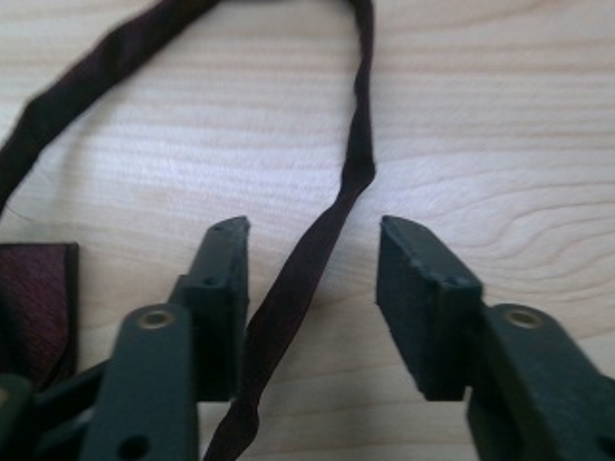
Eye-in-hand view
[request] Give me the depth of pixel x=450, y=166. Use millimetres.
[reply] 129
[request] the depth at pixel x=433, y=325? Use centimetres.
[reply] 7
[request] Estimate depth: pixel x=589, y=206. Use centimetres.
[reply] 13
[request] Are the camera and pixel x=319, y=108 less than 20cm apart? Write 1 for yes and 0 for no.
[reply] 1
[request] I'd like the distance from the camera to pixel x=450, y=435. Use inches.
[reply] 5
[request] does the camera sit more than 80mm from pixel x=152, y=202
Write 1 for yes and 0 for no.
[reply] 1
